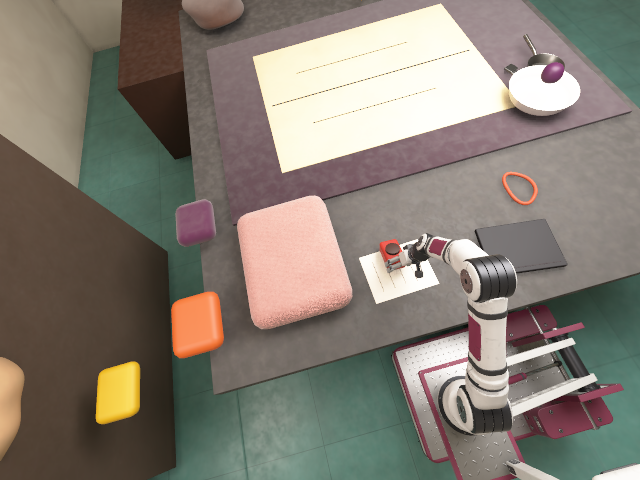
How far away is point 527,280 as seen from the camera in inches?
50.57

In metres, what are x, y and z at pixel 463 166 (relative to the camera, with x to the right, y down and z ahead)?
(0.710, -0.364, 1.552)

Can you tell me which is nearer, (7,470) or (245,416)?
(7,470)

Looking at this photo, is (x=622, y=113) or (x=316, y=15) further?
(x=316, y=15)

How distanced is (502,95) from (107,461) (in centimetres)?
258.9

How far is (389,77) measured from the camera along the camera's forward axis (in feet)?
6.047

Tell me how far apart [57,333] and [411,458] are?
1800 mm

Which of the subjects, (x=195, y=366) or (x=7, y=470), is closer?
(x=7, y=470)

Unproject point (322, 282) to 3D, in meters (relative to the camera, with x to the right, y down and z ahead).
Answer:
(0.010, 0.169, 1.248)

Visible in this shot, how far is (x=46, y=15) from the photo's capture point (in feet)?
9.967

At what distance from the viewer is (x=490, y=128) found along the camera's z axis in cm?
160.9

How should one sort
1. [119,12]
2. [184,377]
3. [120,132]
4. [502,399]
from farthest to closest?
[119,12]
[120,132]
[184,377]
[502,399]

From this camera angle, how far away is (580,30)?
9.491 ft

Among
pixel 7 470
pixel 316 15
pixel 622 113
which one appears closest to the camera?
pixel 7 470

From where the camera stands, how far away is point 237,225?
1.442m

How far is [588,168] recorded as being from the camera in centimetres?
146.7

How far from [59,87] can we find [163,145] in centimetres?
131.8

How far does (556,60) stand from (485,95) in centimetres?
43.6

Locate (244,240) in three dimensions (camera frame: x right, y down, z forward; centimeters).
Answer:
(-33.2, 0.2, 137.9)

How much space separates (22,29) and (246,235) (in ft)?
10.240

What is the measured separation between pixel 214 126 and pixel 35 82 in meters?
2.046

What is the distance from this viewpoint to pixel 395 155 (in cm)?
160.7

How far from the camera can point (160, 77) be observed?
2.143 meters
